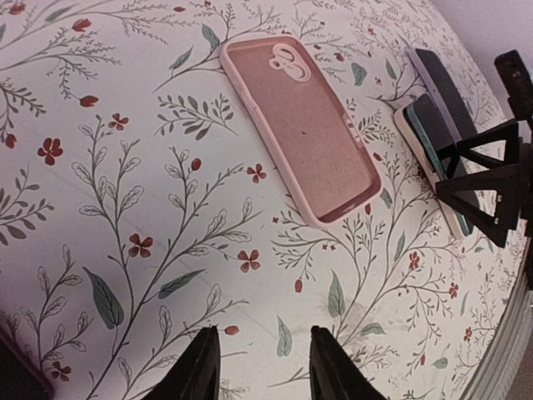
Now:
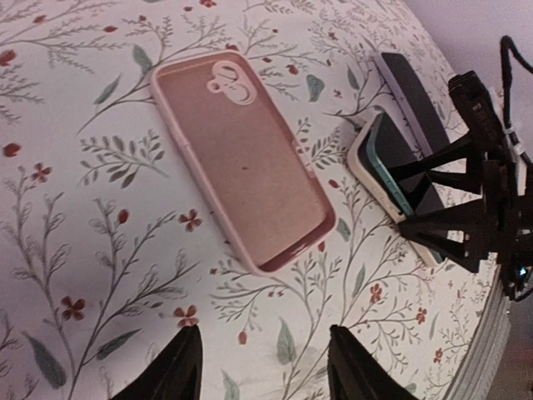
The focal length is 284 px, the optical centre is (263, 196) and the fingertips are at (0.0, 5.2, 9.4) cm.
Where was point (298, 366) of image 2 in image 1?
[346, 320]
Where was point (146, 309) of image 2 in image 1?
[213, 250]
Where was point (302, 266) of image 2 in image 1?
[352, 224]
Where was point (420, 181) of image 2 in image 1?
[449, 164]
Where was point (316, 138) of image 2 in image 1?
[362, 117]
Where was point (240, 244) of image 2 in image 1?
[302, 195]
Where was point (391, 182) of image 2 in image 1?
[430, 149]
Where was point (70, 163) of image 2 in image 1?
[147, 116]
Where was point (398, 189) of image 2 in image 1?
[437, 158]
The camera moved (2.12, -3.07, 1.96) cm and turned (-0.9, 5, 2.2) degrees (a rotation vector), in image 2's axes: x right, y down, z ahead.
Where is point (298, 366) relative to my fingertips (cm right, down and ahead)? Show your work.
In image 1: (346, 320)
Lens distortion: too large to triangulate
Depth ~ 16.2 cm
Right of the camera ~ 2.3 cm
Down from the camera ~ 11.1 cm
From the fingertips = (right, down, depth) - fingertips = (2.3, 11.1, 16.2) - (0.0, 5.2, 9.4) = (2.3, 5.9, 6.8) cm
Is that point where the fingertips would close? no
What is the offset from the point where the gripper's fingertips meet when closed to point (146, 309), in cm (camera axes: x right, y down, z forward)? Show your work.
In image 1: (213, 250)
Lens distortion: too large to triangulate
Depth ~ 13.4 cm
Right of the camera ~ -6.2 cm
Down from the camera ~ 6.0 cm
From the fingertips = (right, down, depth) - fingertips = (-6.2, 6.0, 13.4) - (0.0, 5.2, 9.4) = (-6.2, 0.8, 4.0) cm
Is that point where the fingertips would close? no
